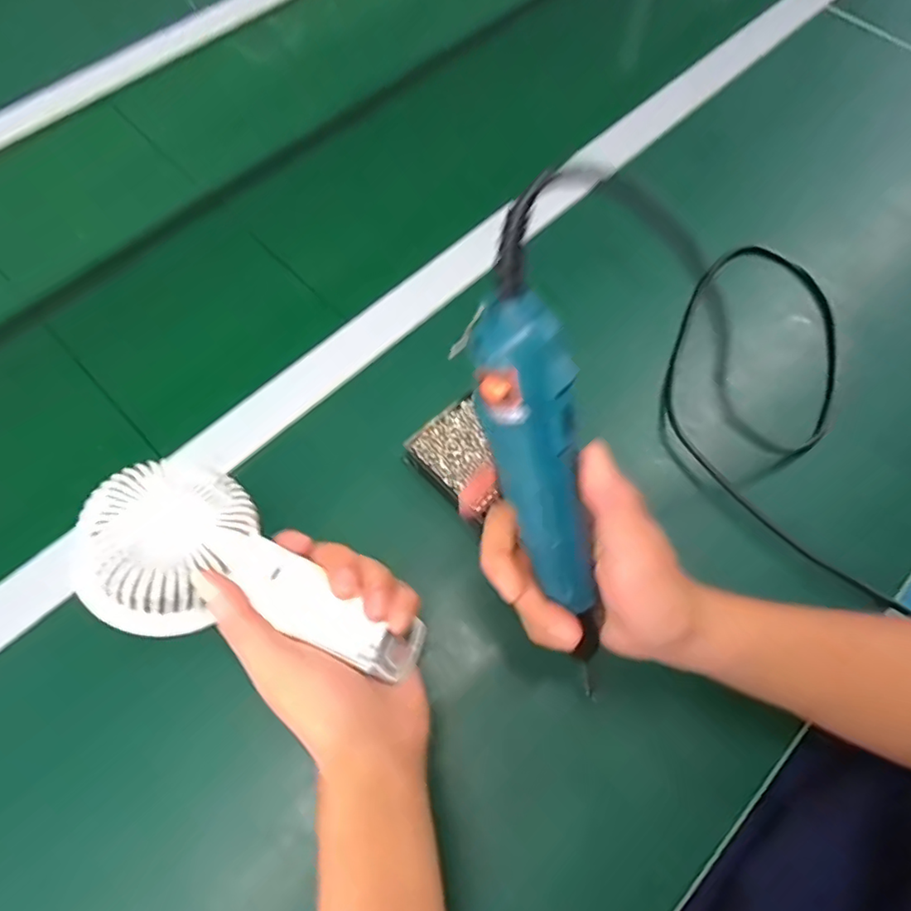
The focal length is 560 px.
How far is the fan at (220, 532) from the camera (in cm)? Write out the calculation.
Opposite edges: (74, 559), (424, 624)
Actual size ≈ 18.5 cm
Size in the image = √((424 − 74)² + (624 − 559)²) = 356 px
Depth = focal length × actual size ÷ size in the image = 560 × 18.5 ÷ 356 = 29.1 cm
